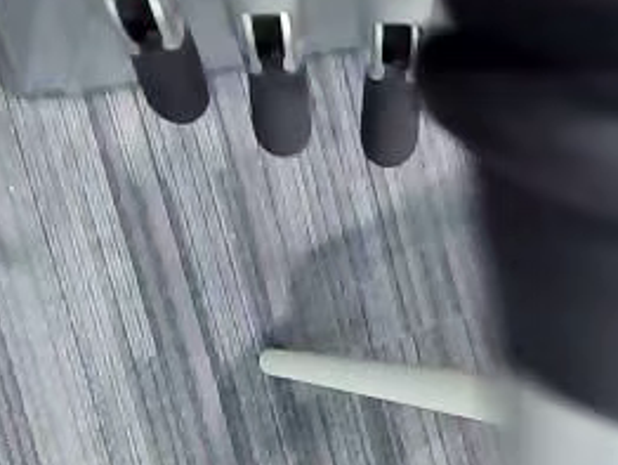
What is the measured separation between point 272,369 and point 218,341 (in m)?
0.051

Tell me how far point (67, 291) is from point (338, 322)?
0.738 feet

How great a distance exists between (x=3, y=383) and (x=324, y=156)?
1.034 feet

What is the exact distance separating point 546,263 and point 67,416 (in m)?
0.546

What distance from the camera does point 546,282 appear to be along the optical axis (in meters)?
0.059

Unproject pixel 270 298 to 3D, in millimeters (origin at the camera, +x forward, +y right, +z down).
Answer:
(618, -33, 56)

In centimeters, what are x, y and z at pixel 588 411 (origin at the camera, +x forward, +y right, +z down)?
(6.2, 2.5, 1.6)

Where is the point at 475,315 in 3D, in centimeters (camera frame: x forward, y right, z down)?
(69.5, 16.6, 8.2)

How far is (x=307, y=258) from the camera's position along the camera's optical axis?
63.6 cm

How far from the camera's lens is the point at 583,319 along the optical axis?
5.8 cm

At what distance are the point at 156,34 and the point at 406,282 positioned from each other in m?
0.543

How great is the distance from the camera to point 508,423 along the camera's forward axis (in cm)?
7.2

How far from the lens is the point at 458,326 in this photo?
0.686 m

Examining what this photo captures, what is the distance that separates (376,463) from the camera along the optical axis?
634 millimetres

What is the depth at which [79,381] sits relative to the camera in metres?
0.555

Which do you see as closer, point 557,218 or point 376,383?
point 557,218

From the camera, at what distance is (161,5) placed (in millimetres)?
138

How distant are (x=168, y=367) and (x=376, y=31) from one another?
0.481 metres

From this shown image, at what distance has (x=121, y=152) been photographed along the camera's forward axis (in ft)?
1.929
